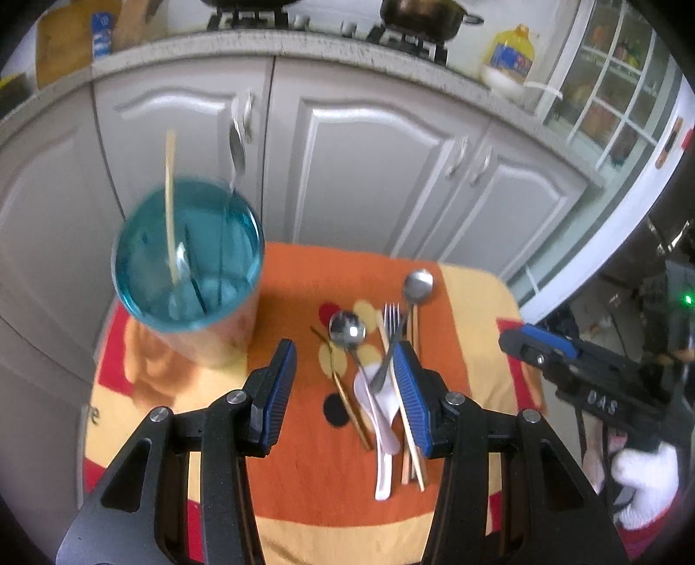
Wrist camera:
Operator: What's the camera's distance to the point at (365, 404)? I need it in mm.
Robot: 242 millimeters
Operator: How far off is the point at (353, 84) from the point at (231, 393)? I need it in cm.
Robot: 51 centimeters
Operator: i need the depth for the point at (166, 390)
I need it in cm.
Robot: 21 centimeters
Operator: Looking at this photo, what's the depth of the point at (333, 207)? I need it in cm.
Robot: 63 centimeters
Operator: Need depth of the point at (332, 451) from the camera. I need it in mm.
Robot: 216 millimeters
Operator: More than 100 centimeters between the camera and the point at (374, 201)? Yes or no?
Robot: No
